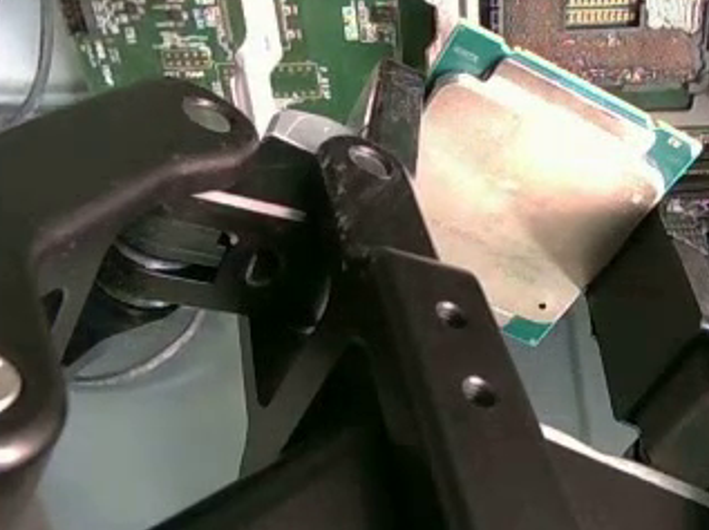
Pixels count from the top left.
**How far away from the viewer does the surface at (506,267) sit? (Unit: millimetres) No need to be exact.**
152 mm.

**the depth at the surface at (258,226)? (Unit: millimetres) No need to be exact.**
114 mm.

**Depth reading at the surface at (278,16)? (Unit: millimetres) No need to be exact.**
237 mm.

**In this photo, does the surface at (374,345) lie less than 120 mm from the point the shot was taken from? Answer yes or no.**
Yes.

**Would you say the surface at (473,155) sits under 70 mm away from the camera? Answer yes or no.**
No.

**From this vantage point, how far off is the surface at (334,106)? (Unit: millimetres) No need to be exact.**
251 mm.

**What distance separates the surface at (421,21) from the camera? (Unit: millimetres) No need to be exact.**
233 mm.

